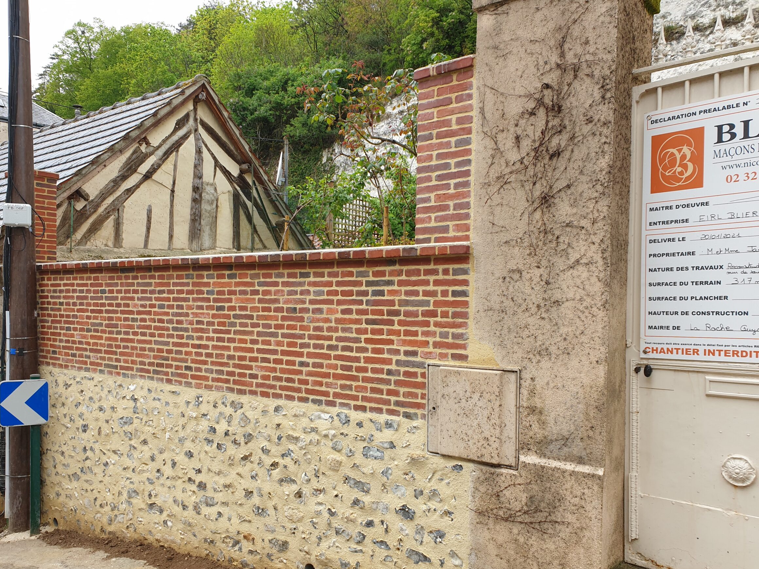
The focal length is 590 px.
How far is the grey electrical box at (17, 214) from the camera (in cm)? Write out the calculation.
Endpoints: (3, 214), (31, 214)
True size ~ 29.2 cm
Size in pixels = 31 - 3 = 28 px
Distance from the camera = focal length * true size / size in pixels = 590 * 29.2 / 28 = 615.3 cm
